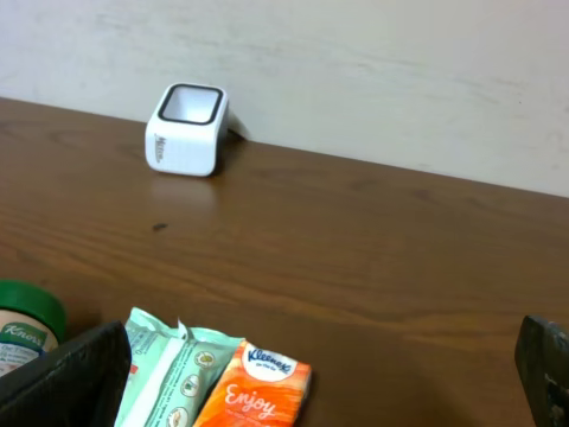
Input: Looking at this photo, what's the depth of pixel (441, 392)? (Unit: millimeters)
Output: 269 millimeters
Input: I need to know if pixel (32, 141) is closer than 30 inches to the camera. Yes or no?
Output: Yes
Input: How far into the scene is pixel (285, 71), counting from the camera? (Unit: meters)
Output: 0.568 meters
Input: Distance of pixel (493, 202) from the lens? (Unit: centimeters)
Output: 52.8 centimeters
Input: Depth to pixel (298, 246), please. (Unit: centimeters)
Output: 40.5 centimeters
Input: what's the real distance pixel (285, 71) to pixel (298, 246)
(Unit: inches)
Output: 11.6 inches
